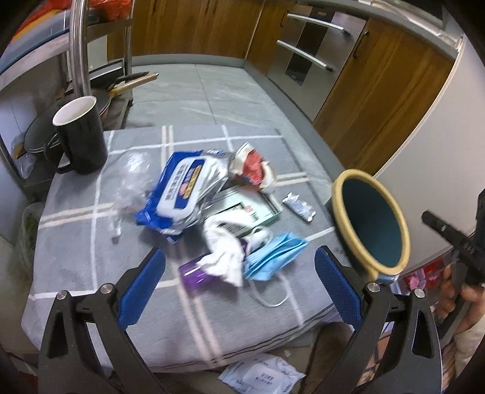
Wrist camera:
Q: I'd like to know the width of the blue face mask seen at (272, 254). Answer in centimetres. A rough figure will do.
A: 4
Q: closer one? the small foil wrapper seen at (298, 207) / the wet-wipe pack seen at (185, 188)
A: wet-wipe pack
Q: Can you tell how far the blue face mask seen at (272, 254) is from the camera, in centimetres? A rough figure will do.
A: 21
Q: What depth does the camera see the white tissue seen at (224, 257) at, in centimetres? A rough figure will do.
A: 19
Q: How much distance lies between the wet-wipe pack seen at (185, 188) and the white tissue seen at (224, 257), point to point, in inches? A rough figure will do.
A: 4
